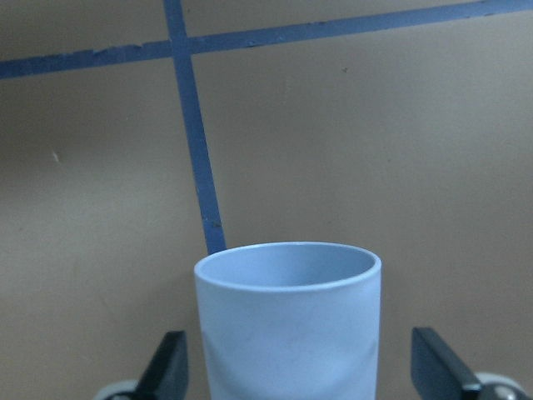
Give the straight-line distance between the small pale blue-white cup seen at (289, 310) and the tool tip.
3.1 cm
